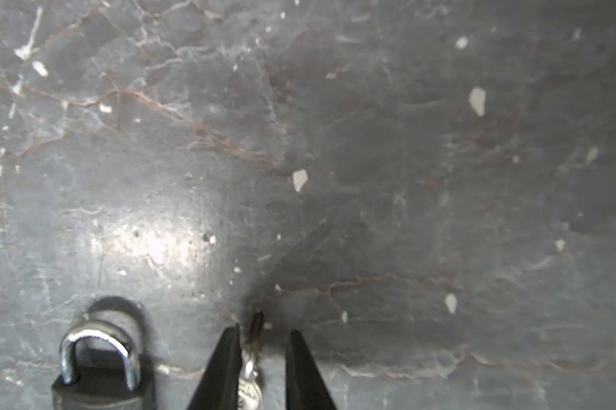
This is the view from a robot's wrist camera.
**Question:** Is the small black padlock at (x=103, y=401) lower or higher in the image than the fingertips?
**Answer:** Lower.

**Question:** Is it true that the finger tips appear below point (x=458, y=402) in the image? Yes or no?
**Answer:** No.

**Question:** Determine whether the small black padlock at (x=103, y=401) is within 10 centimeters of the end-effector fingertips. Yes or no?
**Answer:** Yes.

